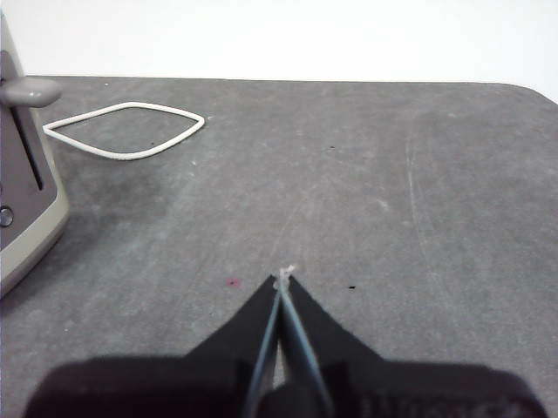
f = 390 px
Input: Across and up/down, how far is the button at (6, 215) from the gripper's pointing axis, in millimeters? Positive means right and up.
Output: (-182, -26)
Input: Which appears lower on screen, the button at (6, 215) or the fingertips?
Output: the fingertips
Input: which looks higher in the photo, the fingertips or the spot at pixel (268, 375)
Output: the fingertips
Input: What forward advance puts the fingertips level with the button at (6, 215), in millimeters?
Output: 124
